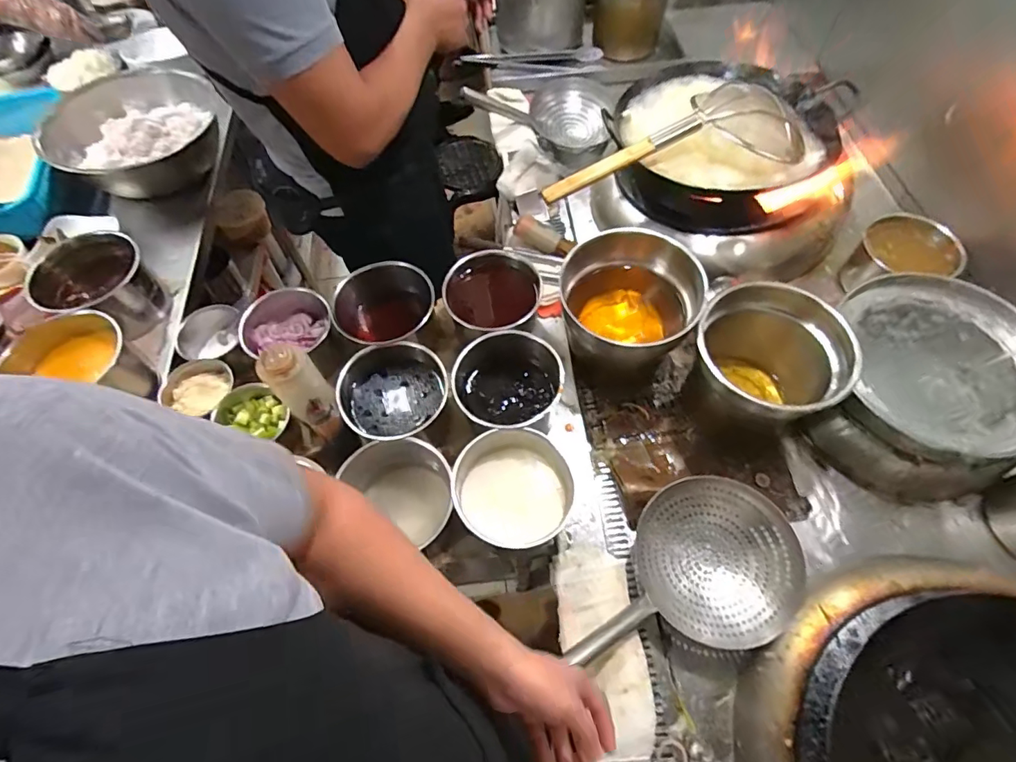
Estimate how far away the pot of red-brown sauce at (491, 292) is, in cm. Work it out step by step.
Opposite edges: (442, 293), (540, 292)
Actual size ≈ 18.1 cm
Apparent size = √((540 − 442)² + (293 − 292)²) = 98 px
Focal length ≈ 500 px
Depth = focal length × actual size / apparent size = 500 × 18.1 / 98 = 92.3 cm
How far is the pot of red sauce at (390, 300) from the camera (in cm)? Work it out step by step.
Opposite edges: (331, 302), (435, 302)
Actual size ≈ 18.6 cm
Apparent size = 435 − 331 = 104 px
Depth = focal length × actual size / apparent size = 500 × 18.6 / 104 = 89.4 cm
